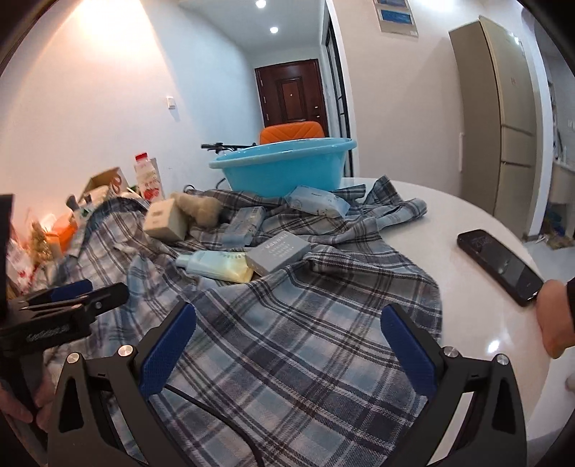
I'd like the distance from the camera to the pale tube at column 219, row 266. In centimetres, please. I'd say 25.9 centimetres.
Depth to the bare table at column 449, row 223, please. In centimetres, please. Somewhere near 29.2 centimetres.
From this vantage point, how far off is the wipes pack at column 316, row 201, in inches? The camera is 12.3 inches from the wipes pack at column 316, row 201.
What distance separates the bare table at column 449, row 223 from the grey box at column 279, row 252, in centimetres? It comes to 28.4 centimetres.
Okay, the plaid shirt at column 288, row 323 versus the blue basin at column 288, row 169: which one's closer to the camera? The plaid shirt is in front.
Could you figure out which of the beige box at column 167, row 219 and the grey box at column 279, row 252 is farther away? Farther: the beige box
